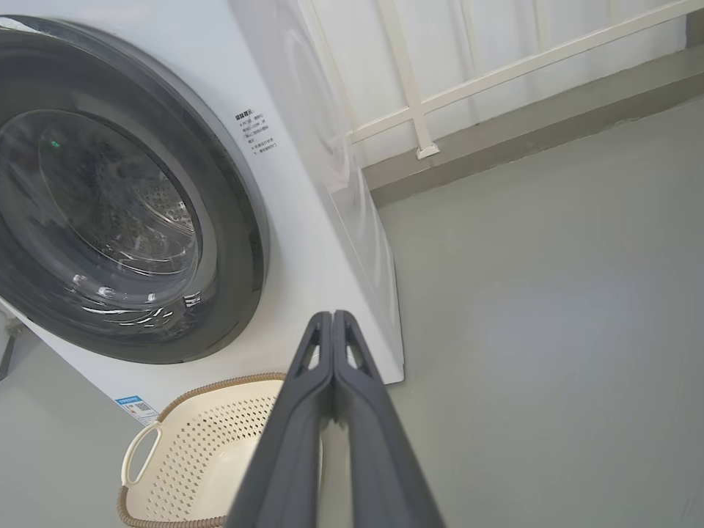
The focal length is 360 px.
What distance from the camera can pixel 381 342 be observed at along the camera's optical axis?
54.2 cm

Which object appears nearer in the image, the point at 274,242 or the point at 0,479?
the point at 274,242

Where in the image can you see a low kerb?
[548, 110]

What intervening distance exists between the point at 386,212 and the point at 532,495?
892 mm

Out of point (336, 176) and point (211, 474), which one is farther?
point (211, 474)

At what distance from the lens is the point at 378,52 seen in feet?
3.534

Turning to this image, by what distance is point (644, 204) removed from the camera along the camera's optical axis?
0.769 metres

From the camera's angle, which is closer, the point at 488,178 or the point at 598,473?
the point at 598,473

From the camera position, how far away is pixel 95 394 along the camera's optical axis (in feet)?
3.072

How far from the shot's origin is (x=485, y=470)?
47.0 cm

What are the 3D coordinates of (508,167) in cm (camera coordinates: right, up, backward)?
(47.4, 29.3, -114.1)

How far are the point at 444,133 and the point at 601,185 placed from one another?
53.8 cm

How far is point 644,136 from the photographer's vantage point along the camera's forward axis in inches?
38.88

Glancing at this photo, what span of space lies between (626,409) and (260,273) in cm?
48.7

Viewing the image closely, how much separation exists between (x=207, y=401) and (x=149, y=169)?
15.66 inches

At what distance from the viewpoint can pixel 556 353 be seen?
0.571m

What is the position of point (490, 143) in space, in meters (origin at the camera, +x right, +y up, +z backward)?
(0.422, 0.368, -1.138)

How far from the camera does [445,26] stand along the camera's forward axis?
3.452ft
